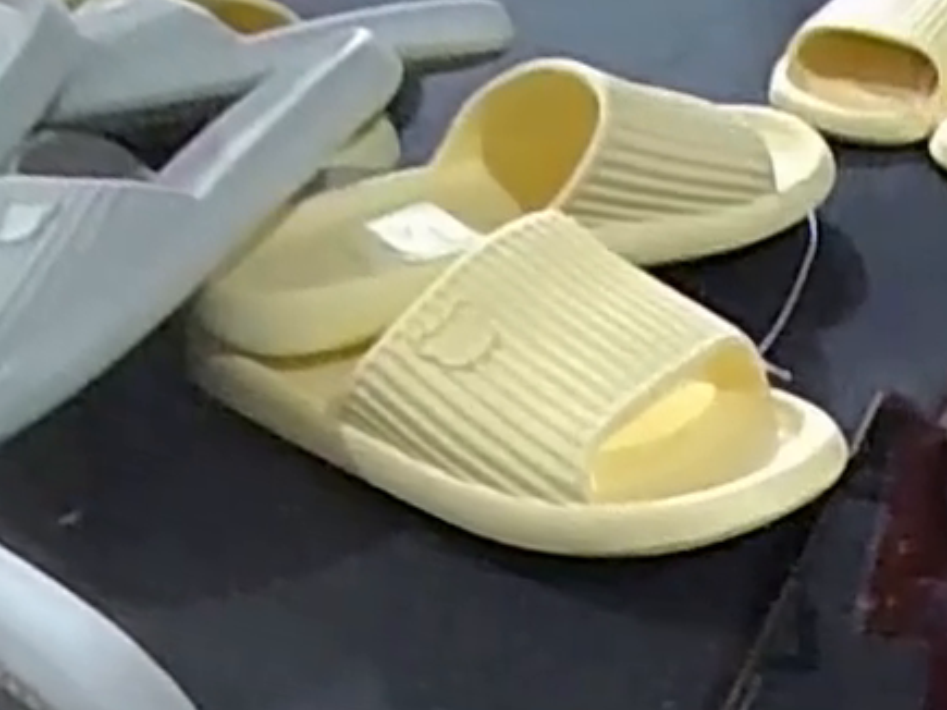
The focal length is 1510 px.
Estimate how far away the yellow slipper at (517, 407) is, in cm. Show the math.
Edges: (188, 344), (845, 465)
Physical size across the line of sight ≈ 22.0 cm
Size in pixels = sqrt((845 - 188)^2 + (465 - 344)^2) = 668 px
Distance = focal length * physical size / size in pixels = 1510 * 22.0 / 668 = 49.7 cm
